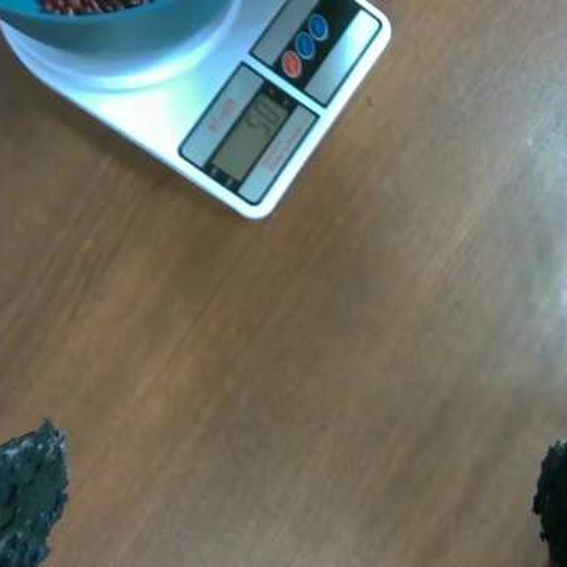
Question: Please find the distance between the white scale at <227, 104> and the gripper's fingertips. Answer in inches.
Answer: I estimate 9.8 in.

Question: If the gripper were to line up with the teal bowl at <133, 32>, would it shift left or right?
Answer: Pretty sure it's left.

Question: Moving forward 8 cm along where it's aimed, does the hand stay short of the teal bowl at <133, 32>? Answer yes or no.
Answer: yes

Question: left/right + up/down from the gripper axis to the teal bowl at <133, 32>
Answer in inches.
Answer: It's 3.2 in left and 2.9 in up.

